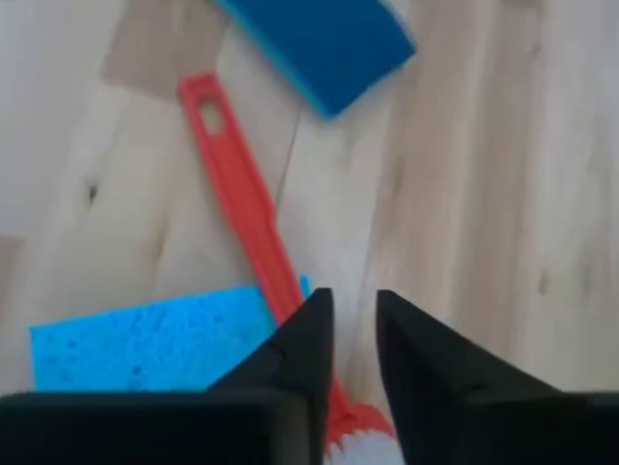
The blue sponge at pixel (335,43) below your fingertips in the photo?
No.
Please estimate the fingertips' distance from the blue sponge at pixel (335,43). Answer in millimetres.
About 143 millimetres.
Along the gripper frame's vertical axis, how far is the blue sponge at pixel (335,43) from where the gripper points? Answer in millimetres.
Up 70 millimetres.
